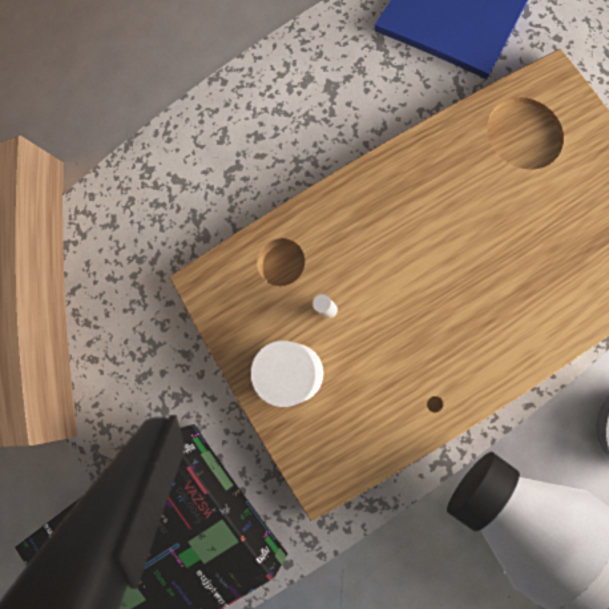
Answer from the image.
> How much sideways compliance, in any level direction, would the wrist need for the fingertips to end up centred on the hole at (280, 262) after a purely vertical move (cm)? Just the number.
7.6
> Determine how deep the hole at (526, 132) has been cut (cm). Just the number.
0.5
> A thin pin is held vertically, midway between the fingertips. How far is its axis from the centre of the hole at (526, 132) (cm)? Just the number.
12.9
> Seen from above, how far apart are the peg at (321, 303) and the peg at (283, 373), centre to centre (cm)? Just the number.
3.0
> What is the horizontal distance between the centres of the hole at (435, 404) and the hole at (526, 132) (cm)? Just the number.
12.7
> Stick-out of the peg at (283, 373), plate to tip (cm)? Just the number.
2.2
